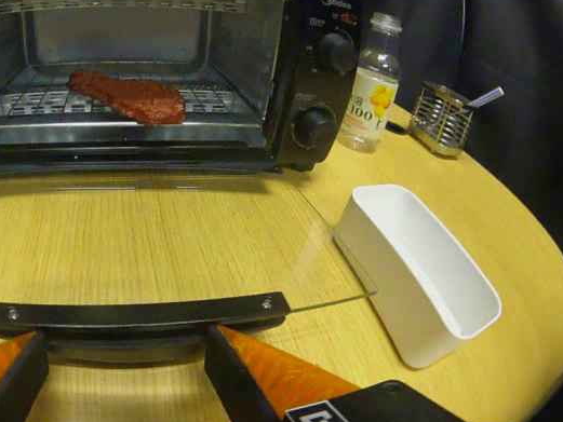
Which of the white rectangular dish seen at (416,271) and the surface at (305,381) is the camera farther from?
white rectangular dish seen at (416,271)
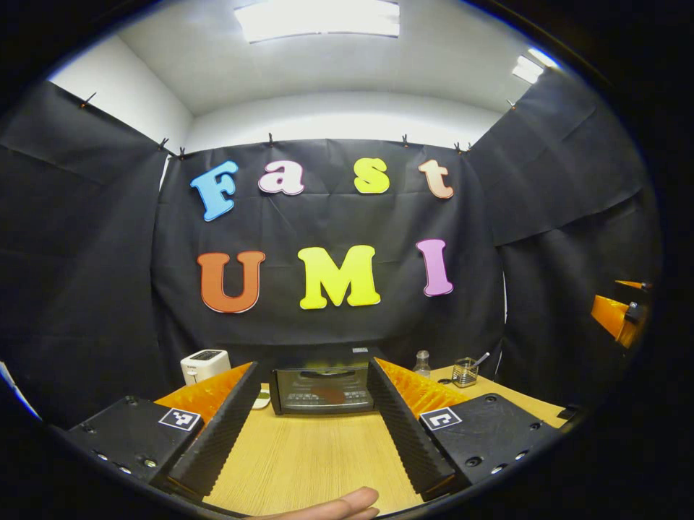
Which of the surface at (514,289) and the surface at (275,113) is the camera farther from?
surface at (275,113)
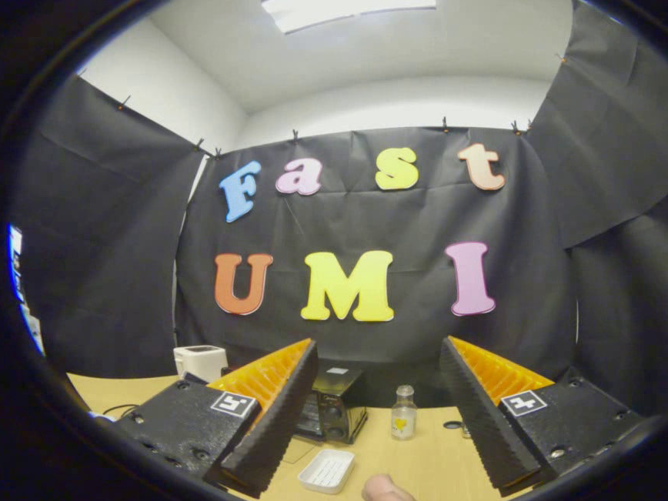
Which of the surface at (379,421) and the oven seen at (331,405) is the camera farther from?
surface at (379,421)
